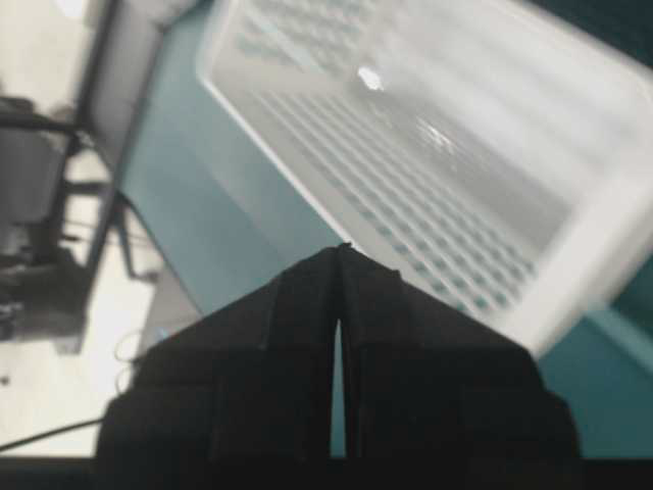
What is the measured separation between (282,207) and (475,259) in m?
0.23

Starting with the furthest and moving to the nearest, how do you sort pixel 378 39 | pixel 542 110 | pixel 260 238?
pixel 260 238, pixel 378 39, pixel 542 110

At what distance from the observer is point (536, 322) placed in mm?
258

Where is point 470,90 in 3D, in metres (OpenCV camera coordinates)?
(0.097, -0.105, 0.416)

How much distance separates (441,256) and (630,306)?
0.344 feet

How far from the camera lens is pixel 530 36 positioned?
1.248ft

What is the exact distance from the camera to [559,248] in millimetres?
249

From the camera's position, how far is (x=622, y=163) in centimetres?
23.1

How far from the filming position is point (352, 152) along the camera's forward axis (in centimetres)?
41.3

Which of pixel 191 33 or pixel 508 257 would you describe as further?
pixel 191 33

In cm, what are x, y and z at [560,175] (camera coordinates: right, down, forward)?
(13.8, -4.5, 37.3)

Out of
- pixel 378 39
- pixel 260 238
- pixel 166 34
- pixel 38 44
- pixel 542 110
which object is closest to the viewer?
pixel 542 110

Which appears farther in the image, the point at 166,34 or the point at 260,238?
the point at 166,34

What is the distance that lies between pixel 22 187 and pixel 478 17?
1346 mm

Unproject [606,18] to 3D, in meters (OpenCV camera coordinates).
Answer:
(0.157, -0.129, 0.353)

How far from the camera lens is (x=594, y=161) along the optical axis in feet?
1.18

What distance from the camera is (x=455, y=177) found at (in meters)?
0.42

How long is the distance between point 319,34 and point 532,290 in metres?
0.27

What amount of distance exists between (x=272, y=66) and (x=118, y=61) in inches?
16.48

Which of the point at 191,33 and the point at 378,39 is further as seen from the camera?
the point at 191,33

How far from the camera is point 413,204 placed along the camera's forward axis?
386 mm

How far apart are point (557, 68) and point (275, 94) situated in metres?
0.18

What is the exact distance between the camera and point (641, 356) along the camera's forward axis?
34.2 centimetres
